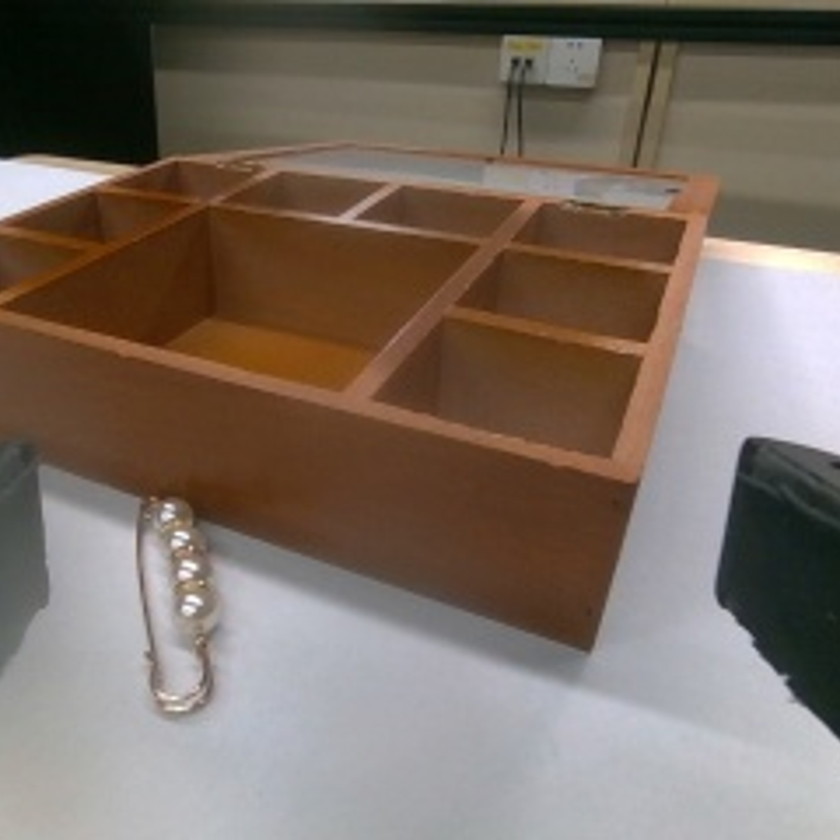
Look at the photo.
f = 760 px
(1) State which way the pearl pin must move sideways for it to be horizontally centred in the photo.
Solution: right
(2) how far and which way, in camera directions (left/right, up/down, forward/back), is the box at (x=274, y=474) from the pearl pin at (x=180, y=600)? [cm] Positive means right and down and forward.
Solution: 2.4, -3.2, 0.6
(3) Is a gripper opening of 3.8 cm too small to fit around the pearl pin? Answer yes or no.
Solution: No
